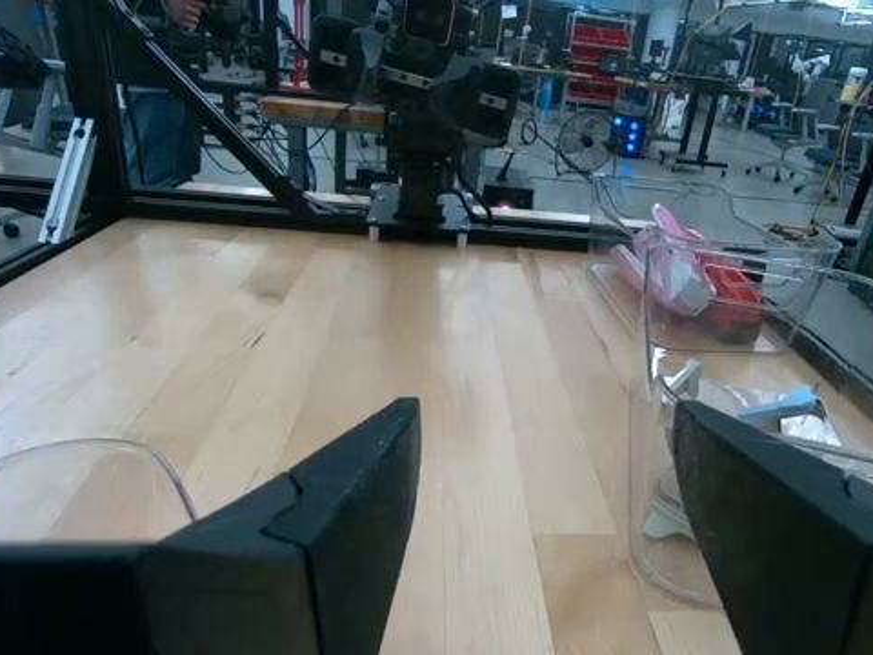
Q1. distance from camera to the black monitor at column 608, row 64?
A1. 421.5 centimeters

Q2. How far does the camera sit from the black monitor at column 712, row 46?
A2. 416.8 centimeters

